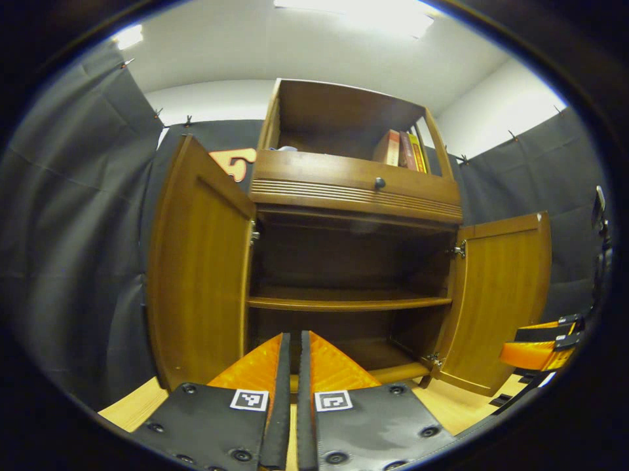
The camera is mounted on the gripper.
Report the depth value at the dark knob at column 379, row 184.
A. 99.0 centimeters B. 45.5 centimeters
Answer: B
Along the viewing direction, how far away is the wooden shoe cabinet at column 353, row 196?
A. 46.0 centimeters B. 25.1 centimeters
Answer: A
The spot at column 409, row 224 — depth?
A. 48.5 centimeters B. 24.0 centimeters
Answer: A
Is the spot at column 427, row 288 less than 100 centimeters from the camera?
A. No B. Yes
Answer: B
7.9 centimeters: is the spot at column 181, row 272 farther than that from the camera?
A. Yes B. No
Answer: A
